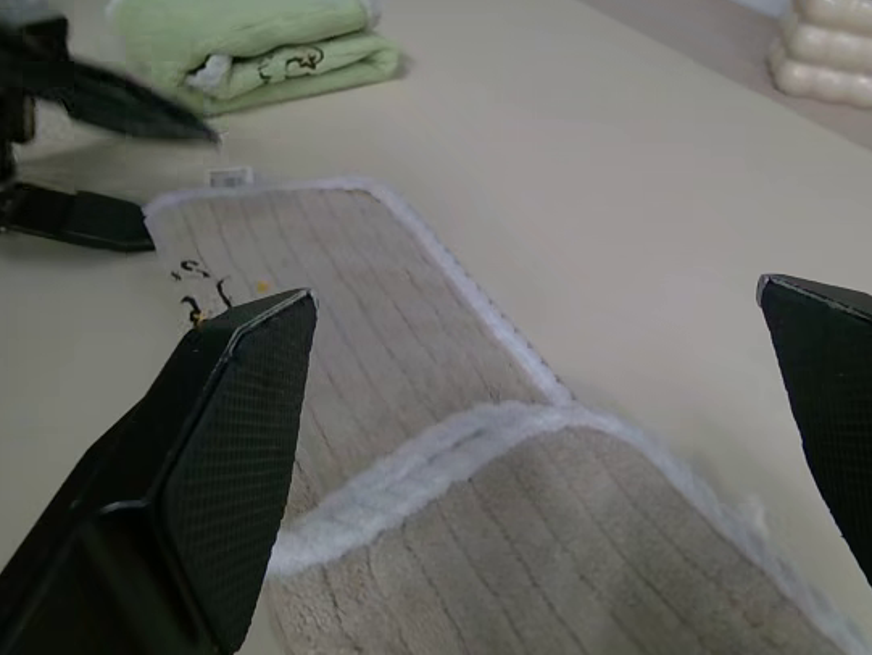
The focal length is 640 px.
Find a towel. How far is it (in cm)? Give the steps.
Pixel: (240, 34)
Endpoints: (128, 56), (374, 8)
Span in the image = sqrt((374 - 128)^2 + (56 - 8)^2) = 251 px
Physical span ≈ 15.7 cm
Depth = focal length * physical span / span in the image = 640 * 15.7 / 251 = 40.0 cm
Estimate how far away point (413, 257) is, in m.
0.292
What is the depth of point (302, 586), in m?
0.176
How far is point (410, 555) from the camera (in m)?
0.185
